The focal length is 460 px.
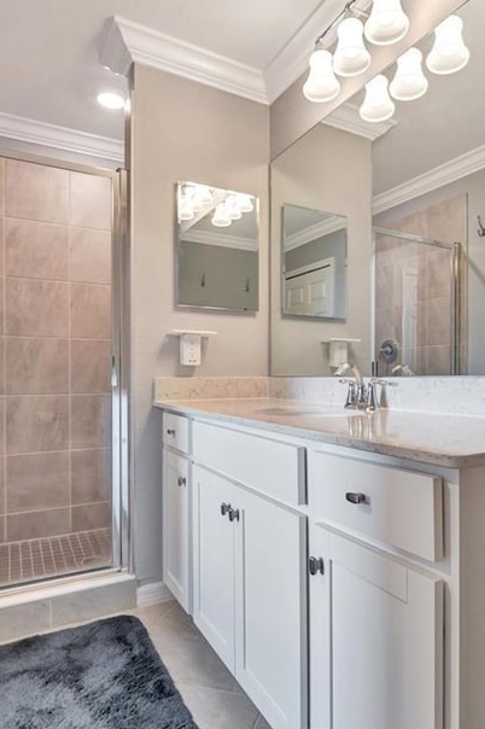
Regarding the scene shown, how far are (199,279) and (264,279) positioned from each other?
35cm

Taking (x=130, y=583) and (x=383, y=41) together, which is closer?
(x=383, y=41)

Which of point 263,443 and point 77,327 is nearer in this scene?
point 263,443

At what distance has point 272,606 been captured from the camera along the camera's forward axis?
3.64 feet

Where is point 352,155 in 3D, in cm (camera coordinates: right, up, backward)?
(44, 82, -180)

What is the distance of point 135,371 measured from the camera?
2.03 meters

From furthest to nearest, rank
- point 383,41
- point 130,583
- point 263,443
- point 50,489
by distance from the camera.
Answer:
point 50,489 > point 130,583 > point 383,41 > point 263,443

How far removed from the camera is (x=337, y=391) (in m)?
1.84

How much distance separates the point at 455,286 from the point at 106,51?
187cm

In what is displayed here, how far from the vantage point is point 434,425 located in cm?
108

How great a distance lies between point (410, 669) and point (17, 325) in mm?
2718

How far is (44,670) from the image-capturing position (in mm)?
1555

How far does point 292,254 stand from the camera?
218cm

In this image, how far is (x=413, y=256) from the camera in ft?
4.92

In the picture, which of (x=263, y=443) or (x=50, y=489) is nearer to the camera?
(x=263, y=443)

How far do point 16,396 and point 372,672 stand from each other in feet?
8.38

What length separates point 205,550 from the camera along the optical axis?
152cm

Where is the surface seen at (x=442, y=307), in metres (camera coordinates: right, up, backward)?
(0.62, 0.18, -1.38)

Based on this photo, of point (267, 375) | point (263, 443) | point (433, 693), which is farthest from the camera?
point (267, 375)

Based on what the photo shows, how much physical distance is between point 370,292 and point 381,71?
2.57ft

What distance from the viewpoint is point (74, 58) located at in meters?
2.22

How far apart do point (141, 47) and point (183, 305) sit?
1.12 m

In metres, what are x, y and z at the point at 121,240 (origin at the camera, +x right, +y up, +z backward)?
(-0.54, 0.56, -2.15)
